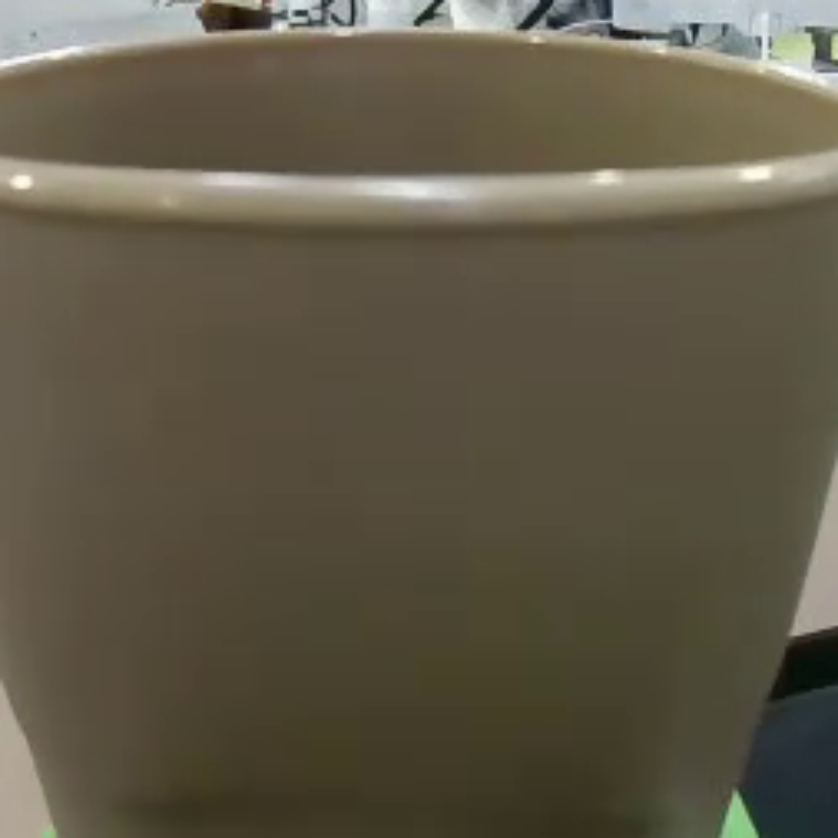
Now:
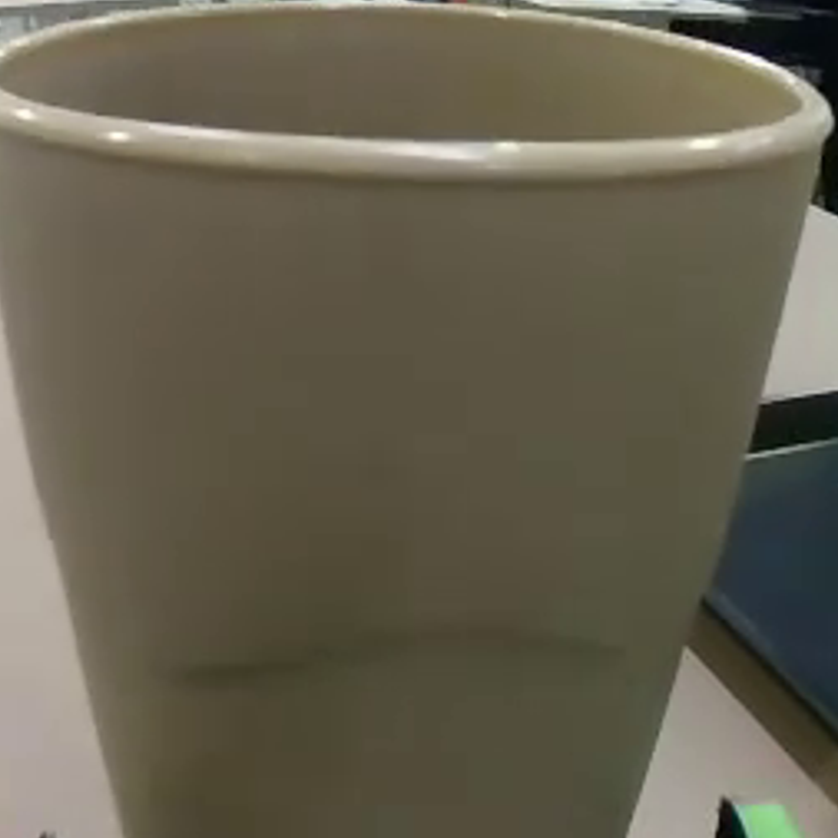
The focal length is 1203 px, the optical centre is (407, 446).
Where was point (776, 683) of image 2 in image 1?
out of view
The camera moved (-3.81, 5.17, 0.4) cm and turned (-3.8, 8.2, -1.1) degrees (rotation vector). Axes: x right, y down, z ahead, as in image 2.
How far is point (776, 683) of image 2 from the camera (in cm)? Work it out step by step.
Match in image 1: out of view, so can't triangulate
Depth ~ 26.0 cm
